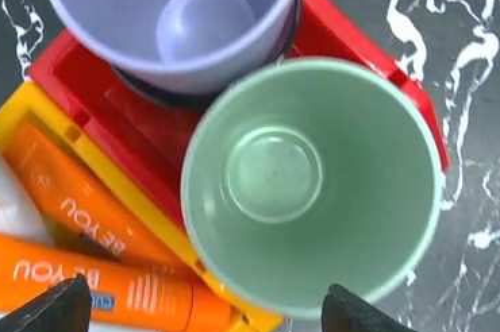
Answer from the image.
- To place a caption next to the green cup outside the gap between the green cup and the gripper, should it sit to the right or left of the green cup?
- right
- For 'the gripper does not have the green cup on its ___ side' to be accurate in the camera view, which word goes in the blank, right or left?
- left
